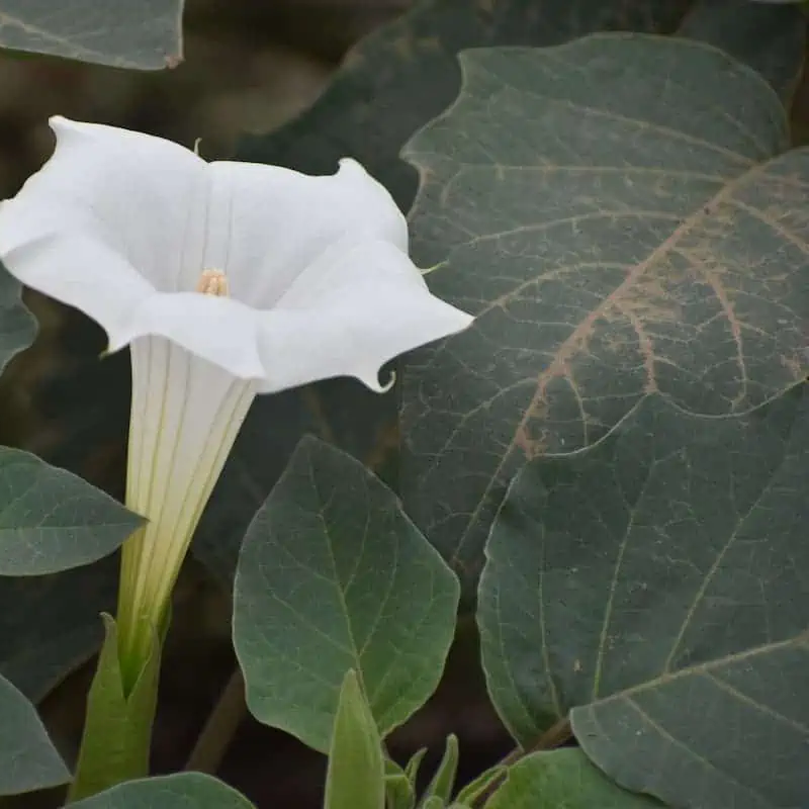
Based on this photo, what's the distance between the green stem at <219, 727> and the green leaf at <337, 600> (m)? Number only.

0.140

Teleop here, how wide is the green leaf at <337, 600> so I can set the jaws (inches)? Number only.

2.2

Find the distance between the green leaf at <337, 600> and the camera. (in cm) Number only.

51.8

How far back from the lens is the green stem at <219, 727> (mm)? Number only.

644

